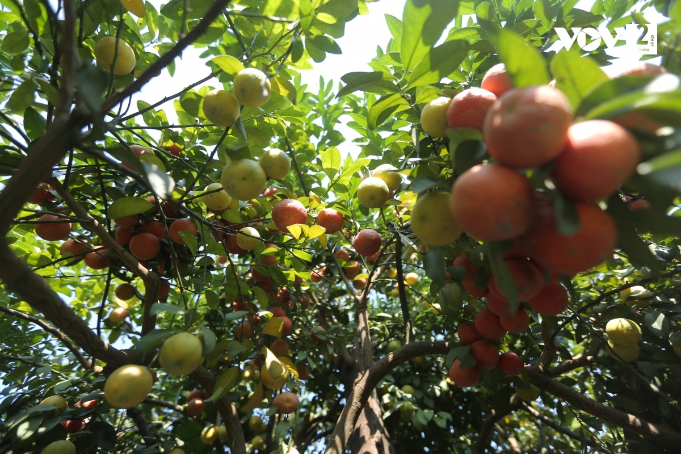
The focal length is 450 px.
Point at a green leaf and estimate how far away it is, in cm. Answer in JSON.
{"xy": [576, 75], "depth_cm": 25.7}
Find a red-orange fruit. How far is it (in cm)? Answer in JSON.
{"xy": [575, 244], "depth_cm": 24.1}
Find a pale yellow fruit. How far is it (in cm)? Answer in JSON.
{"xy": [434, 220], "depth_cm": 31.1}
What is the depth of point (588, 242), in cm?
24.0
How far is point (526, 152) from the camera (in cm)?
22.9
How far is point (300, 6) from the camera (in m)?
0.395
